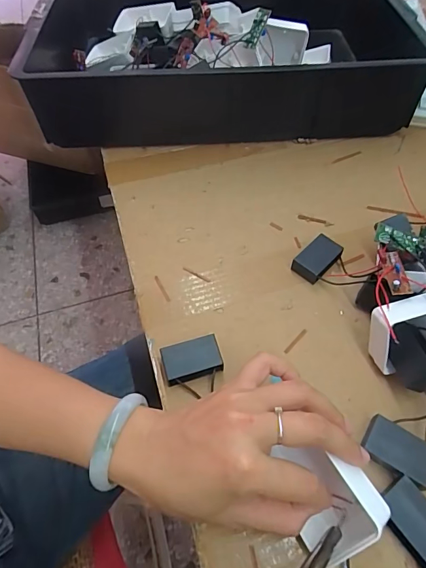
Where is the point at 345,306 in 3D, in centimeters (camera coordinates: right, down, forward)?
(12.7, 2.1, 37.0)

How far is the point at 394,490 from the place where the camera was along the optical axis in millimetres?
274

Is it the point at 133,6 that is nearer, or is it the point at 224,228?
the point at 224,228

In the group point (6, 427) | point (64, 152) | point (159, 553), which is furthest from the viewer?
point (64, 152)

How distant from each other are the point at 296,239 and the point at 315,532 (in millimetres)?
261

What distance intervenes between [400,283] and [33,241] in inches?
53.50

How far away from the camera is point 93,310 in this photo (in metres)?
1.236

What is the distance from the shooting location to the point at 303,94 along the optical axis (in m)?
0.448

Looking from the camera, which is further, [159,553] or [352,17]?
[159,553]

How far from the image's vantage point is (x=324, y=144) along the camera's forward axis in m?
0.508

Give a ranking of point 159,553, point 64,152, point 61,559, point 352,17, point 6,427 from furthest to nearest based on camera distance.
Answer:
point 64,152 → point 159,553 → point 352,17 → point 61,559 → point 6,427

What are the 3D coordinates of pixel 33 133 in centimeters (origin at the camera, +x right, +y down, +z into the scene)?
(-61.1, -51.4, 130.8)

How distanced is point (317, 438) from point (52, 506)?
13.18 inches

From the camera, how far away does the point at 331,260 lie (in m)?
0.383

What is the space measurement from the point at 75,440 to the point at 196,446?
0.311 ft

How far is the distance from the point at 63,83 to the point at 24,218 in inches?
45.98

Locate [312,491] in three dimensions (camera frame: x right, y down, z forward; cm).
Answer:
(5.7, 11.8, 23.1)

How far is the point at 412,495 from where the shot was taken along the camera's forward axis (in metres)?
0.272

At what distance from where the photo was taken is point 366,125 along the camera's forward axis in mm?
496

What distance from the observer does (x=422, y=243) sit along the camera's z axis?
13.39 inches

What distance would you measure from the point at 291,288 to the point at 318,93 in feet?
0.809

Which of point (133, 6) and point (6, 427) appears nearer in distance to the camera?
point (6, 427)

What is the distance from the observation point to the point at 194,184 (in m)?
0.463
